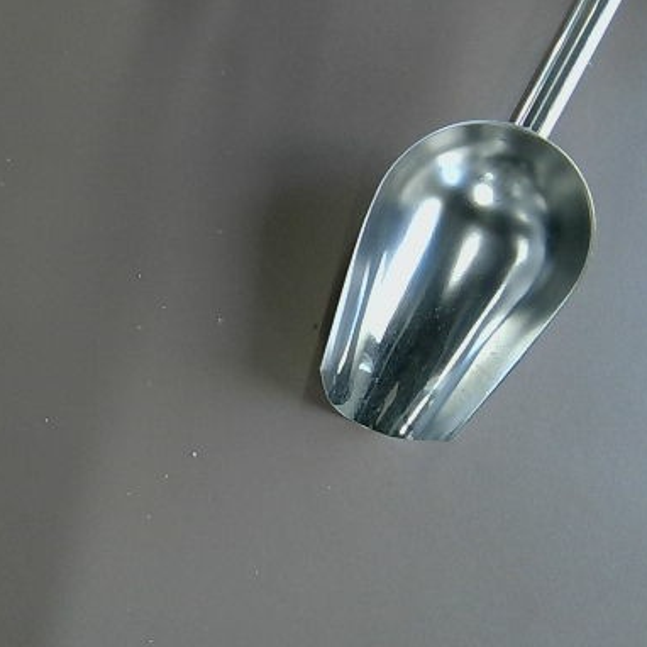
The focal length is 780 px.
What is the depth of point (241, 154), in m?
0.375
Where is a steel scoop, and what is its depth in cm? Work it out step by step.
Location: (461, 283)
Endpoints: (411, 147), (593, 220)
Apparent size = sqrt((593 - 411)**2 + (220 - 147)**2) = 196 px
Real size ~ 8.3 cm
Distance from the camera = focal length * real size / apparent size = 780 * 8.3 / 196 = 33.0 cm
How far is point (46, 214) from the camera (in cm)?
36.9
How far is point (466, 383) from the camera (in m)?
0.348
